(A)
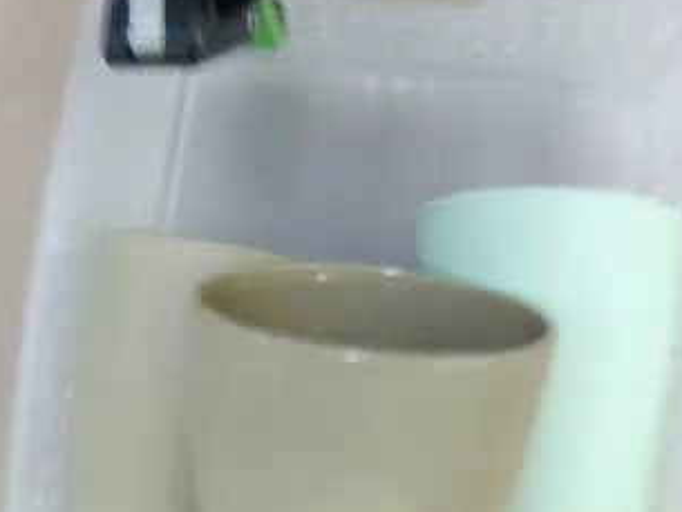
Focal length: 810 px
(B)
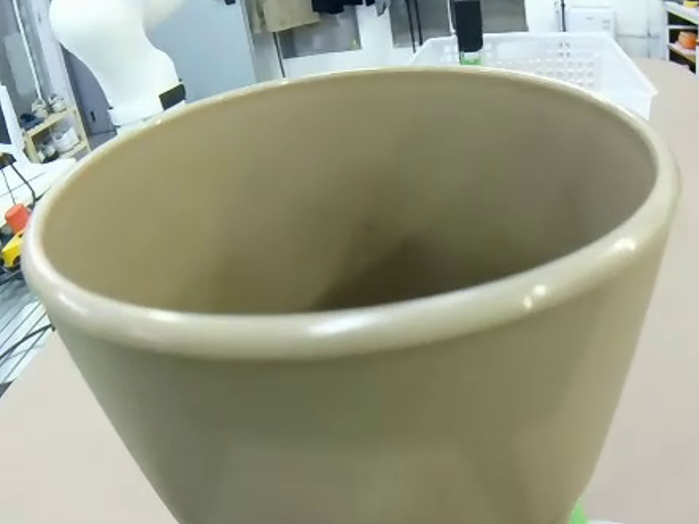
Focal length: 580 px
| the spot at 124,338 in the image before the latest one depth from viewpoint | 22.4 cm |
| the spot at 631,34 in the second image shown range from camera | 326.2 cm |
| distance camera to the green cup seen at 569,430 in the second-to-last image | 21.2 cm |
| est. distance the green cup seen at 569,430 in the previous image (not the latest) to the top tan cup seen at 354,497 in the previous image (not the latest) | 7.6 cm |
